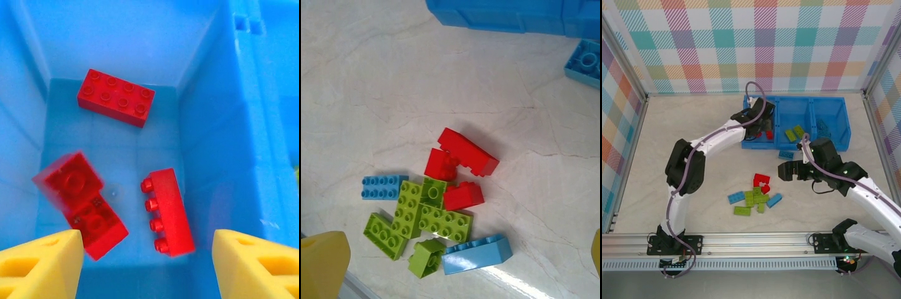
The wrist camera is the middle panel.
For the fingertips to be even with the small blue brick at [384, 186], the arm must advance 19 cm.
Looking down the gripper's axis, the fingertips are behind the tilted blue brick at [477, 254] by 10 cm.
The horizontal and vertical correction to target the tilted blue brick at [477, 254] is 1 cm right and 12 cm down.
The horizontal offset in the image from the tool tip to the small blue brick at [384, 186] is 11 cm left.
